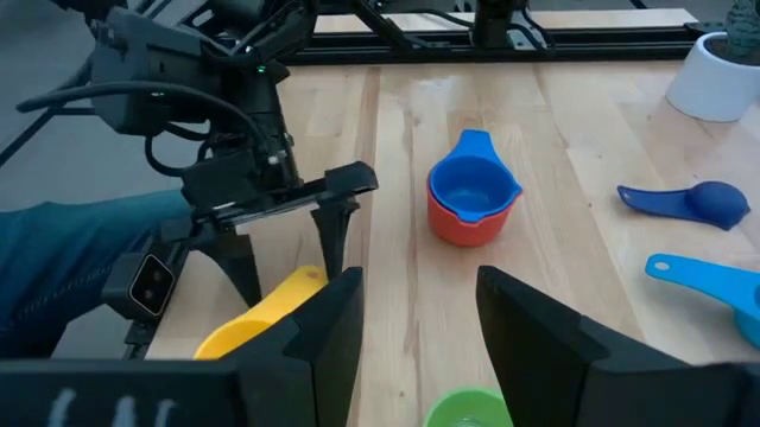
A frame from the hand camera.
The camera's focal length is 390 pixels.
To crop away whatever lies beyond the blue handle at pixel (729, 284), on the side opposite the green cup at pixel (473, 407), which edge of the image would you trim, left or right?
right
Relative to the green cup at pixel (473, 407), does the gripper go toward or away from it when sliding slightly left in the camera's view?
away from
